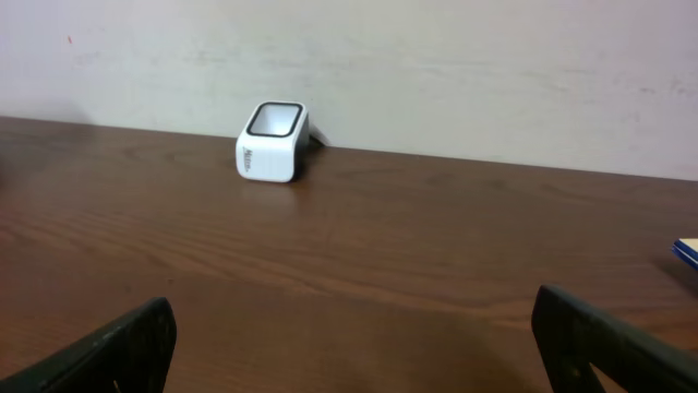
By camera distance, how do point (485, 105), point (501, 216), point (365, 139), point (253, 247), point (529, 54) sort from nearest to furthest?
point (253, 247) → point (501, 216) → point (529, 54) → point (485, 105) → point (365, 139)

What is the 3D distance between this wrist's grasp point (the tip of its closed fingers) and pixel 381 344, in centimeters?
21.0

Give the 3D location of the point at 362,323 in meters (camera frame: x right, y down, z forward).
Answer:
(0.014, 0.110, 0.302)

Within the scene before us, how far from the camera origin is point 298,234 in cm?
40.9

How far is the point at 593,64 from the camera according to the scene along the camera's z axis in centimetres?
48.8

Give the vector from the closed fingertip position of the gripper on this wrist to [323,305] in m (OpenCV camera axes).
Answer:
(-0.020, 0.064, 0.224)

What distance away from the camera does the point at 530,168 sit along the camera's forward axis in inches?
22.04

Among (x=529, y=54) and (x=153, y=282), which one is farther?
(x=529, y=54)

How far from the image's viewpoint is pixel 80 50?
65.7 cm

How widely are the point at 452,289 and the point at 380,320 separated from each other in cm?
8.0

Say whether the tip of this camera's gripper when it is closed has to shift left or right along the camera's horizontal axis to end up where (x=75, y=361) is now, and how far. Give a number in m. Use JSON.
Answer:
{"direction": "left", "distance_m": 0.048}

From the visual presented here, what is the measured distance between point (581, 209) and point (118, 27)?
2.595 feet

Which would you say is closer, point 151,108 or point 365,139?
point 365,139

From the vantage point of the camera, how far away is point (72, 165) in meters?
0.558

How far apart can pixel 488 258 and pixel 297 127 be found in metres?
0.302

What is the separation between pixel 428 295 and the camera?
1.081 ft

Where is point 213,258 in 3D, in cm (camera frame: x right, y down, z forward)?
(-14.0, 6.6, 37.2)

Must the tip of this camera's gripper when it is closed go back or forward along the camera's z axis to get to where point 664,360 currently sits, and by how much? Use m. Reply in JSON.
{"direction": "back", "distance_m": 0.036}

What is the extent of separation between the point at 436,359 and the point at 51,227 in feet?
1.485

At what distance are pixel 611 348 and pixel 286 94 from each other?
0.590 metres

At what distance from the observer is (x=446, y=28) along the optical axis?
0.503 m

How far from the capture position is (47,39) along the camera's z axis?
66.3 cm

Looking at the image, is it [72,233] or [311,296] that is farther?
[72,233]

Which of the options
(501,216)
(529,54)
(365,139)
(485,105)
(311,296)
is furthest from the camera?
(365,139)

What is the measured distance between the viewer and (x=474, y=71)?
52.2 centimetres

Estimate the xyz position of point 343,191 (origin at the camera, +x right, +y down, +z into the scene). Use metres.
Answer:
(-0.004, -0.005, 0.493)

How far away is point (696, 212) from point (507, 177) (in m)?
0.230
